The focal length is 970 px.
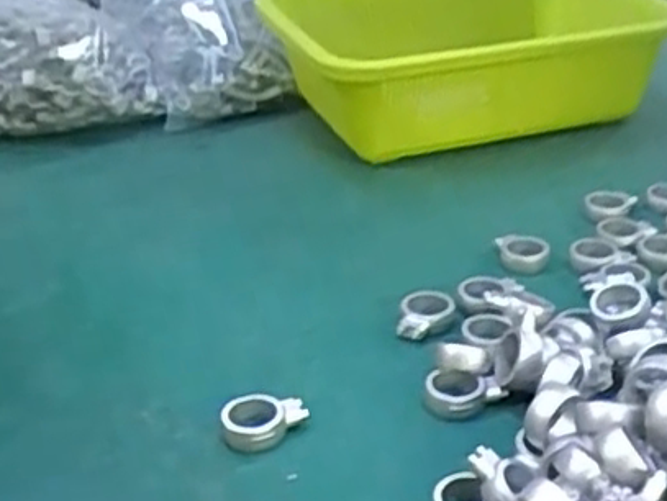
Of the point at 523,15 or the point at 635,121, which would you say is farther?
the point at 523,15

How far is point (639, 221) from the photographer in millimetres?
528

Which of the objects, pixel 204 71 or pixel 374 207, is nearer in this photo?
pixel 374 207

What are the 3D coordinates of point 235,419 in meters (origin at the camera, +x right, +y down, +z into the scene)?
(-0.039, 0.068, 0.390)

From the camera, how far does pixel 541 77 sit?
626mm

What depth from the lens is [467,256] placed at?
1.662 ft

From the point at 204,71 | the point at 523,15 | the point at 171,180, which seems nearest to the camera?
the point at 171,180

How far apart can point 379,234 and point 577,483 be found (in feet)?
0.818

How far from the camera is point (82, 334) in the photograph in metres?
0.472

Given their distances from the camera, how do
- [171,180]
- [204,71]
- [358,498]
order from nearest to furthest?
[358,498]
[171,180]
[204,71]

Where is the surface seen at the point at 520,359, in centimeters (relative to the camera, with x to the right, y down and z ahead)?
(7.6, 4.4, 38.9)

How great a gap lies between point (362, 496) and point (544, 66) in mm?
360

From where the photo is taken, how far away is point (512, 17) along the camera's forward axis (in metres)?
0.792

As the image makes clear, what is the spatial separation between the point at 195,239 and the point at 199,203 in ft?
0.164

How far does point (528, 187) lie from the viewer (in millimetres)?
585

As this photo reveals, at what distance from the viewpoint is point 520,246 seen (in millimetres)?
505

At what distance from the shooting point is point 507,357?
15.67 inches

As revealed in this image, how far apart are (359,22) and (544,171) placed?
8.17 inches

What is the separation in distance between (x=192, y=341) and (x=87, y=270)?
0.104 metres

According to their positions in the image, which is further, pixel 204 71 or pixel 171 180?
pixel 204 71

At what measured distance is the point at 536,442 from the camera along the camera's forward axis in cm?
35.5

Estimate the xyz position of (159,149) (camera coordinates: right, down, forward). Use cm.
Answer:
(-11.8, -6.8, 68.2)

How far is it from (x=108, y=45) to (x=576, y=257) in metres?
0.361
